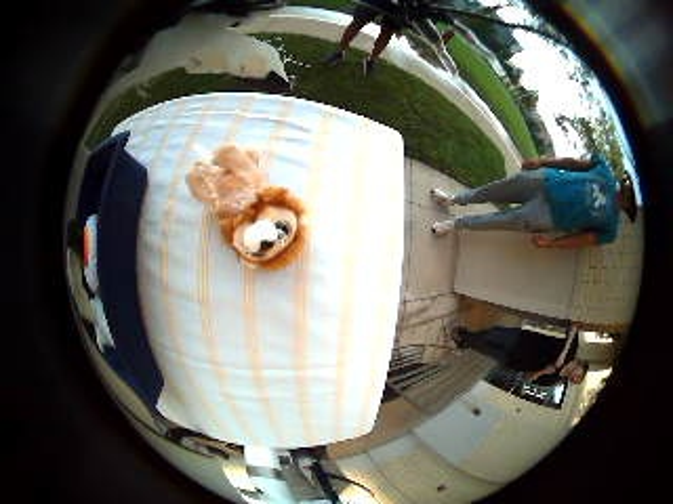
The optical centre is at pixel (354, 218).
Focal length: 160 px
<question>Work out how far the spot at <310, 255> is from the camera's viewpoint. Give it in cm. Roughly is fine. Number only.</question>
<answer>20</answer>
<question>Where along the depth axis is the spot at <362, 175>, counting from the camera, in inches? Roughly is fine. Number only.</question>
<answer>9</answer>
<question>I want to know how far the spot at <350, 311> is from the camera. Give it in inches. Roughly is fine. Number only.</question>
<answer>9</answer>
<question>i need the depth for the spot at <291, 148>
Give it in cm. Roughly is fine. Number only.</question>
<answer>20</answer>
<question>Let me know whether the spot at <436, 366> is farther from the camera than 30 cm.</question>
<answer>Yep</answer>
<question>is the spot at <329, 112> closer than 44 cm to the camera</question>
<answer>Yep</answer>
